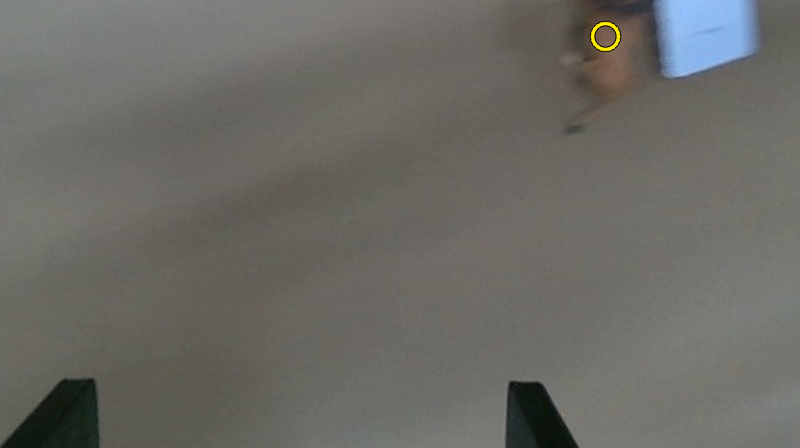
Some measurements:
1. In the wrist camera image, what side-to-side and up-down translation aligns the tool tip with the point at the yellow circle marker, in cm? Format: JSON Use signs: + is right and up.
{"right_cm": 19.2, "up_cm": 10.3}
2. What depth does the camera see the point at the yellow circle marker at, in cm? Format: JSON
{"estimate_cm": 49.0}
